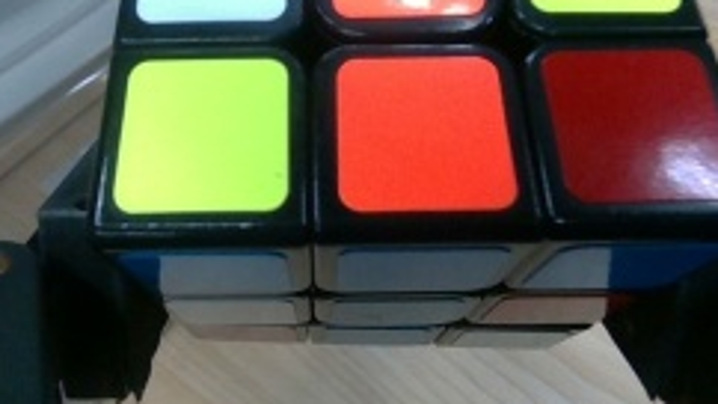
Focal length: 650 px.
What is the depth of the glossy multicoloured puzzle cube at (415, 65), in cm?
6.9
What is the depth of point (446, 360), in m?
0.254
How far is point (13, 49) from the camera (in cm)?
34.8
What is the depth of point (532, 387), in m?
0.249
